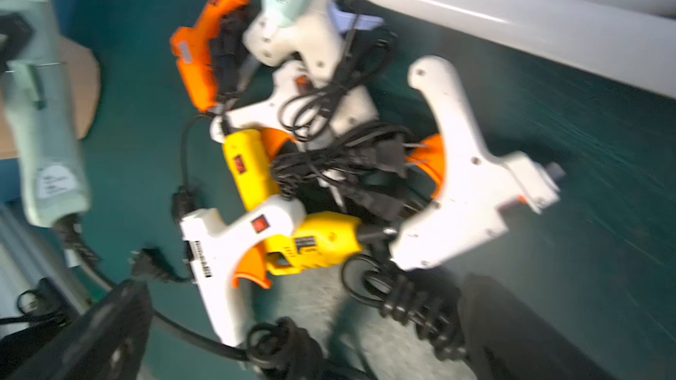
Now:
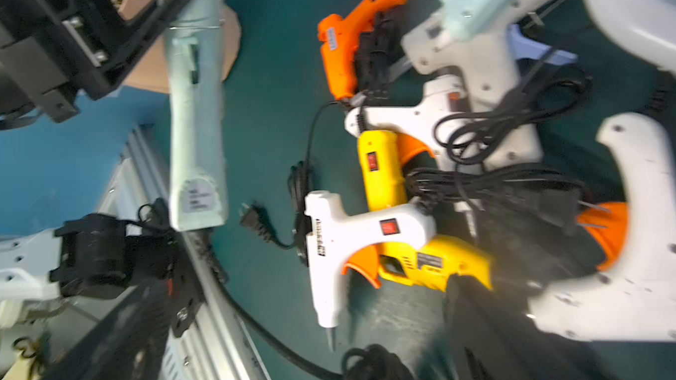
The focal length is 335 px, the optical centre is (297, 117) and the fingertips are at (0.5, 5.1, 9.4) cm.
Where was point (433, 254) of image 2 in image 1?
[306, 235]
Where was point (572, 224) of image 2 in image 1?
[402, 166]
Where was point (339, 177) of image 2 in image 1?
[220, 190]
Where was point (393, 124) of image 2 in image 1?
[255, 122]
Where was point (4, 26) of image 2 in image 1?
out of view
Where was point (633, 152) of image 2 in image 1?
[434, 90]
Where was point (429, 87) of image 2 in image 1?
[278, 77]
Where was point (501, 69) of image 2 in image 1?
[329, 44]
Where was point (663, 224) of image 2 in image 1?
[465, 143]
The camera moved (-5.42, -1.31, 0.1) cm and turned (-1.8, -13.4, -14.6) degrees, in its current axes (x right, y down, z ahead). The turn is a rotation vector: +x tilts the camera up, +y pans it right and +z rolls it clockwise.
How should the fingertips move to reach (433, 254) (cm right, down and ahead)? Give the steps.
Match in image 1: (306, 235)
Lens distortion: small
With the camera's turn undone = (306, 235) rotated by (1.8, 13.4, 14.6) degrees = (355, 234)
Parallax in x = 355 - 433 = -78 px
Pixels from centre = 355 - 297 = 58 px
Depth = (focal length * move right - pixels from centre * move ahead) / parallax = (335 * (-5.42) - 58 * 0.1) / (-78) = (-1815.7 - 5.8) / (-78) = -1821.5 / (-78) = 23.4 cm
Right of the camera ≈ 9.6 cm
Down from the camera ≈ 9.0 cm
From the fingertips = (right, down, depth) - fingertips = (9.6, 9.0, 23.4) - (0.5, 5.1, 9.4) = (9.1, 3.9, 14.0) cm
Between the fingers? no
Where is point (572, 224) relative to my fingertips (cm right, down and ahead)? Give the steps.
Match in image 1: (402, 166)
Lens distortion: small
With the camera's turn undone = (402, 166) rotated by (1.8, 13.4, 14.6) degrees = (478, 198)
Parallax in x = 478 - 572 = -94 px
Pixels from centre = 478 - 297 = 181 px
Depth = (focal length * move right - pixels from centre * move ahead) / parallax = (335 * (-5.42) - 181 * 0.1) / (-94) = (-1815.7 - 18.1) / (-94) = -1833.8 / (-94) = 19.5 cm
Right of the camera ≈ 16.0 cm
Down from the camera ≈ 5.9 cm
From the fingertips = (right, down, depth) - fingertips = (16.0, 5.9, 19.5) - (0.5, 5.1, 9.4) = (15.5, 0.8, 10.1) cm
Between the fingers? no
